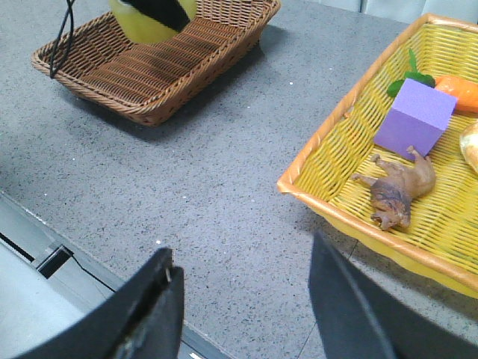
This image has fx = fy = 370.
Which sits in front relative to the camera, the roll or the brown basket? The roll sits closer.
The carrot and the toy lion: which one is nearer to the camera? The toy lion, by the look of it.
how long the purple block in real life Maybe 8.2 centimeters.
